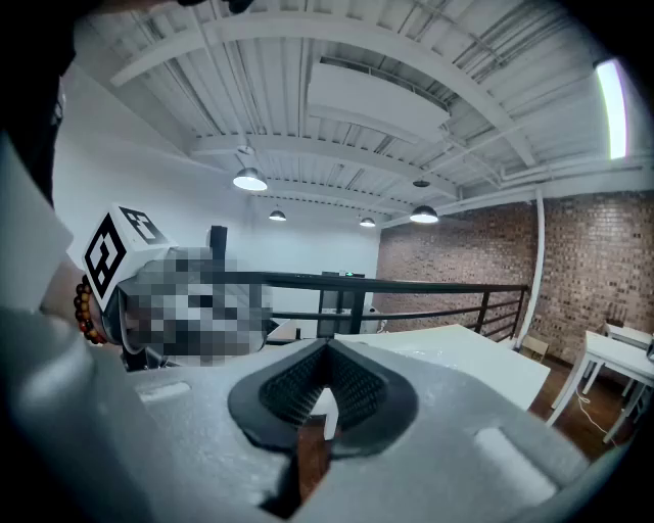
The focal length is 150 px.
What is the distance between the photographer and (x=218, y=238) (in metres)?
1.613

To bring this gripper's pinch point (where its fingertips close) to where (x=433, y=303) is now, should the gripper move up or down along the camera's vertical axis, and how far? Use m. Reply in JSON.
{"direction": "down", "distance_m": 1.008}

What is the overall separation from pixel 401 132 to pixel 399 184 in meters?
2.114

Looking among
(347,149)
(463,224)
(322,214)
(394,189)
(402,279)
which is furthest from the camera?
(322,214)

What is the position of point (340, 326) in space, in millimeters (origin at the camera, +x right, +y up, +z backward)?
(500, -2643, -6099)

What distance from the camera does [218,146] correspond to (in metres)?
1.891

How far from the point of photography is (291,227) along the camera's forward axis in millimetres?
5556

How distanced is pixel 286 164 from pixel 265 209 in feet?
8.619

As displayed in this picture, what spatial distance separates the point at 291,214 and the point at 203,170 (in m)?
3.262

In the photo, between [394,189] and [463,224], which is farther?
[394,189]

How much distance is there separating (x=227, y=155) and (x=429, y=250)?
5.451 meters

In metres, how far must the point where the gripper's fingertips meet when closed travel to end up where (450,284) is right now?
1.229

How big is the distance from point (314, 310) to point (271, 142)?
5087 mm

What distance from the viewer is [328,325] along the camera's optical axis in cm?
588.8

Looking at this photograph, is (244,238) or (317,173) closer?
(317,173)

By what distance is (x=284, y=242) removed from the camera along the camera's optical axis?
5565mm

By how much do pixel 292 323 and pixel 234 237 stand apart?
10.931 ft

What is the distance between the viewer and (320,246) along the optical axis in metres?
5.860

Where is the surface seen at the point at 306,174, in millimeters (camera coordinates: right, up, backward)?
(-561, 2193, -3513)

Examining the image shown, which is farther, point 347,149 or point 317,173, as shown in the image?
point 317,173

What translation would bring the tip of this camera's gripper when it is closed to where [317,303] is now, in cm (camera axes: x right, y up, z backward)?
(-41.0, -147.1, -544.3)

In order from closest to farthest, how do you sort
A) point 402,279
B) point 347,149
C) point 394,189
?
point 347,149 < point 394,189 < point 402,279

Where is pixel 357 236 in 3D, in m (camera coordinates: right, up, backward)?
(1.151, 1.050, -6.140)

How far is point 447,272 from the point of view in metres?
3.162

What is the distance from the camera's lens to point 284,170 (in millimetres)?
3329

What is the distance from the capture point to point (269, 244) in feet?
17.897

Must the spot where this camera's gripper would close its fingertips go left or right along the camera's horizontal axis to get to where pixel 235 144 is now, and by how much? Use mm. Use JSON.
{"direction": "left", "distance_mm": 1521}
